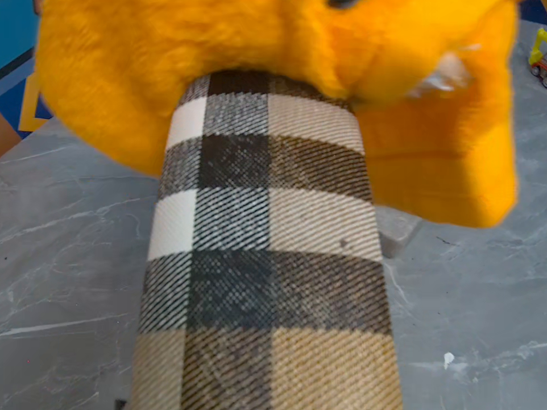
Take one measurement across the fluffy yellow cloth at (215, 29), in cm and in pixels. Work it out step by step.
True size ≈ 14.5 cm
Edge pixels: (43, 1), (509, 78)
Size in pixels = sqrt((509 - 43)^2 + (78 - 1)^2) = 472 px
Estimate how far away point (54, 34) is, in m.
0.124
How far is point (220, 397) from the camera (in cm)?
7.1
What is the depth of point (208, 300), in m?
0.079
